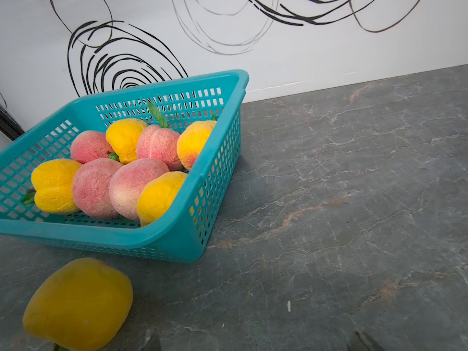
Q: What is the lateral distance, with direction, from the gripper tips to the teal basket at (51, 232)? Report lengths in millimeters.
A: 166 mm left
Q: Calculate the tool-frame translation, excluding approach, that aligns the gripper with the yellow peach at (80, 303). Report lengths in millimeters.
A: 148 mm left and 66 mm down
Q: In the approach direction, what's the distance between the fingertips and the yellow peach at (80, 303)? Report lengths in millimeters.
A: 58 mm
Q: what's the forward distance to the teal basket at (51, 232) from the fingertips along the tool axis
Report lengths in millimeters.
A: 78 mm
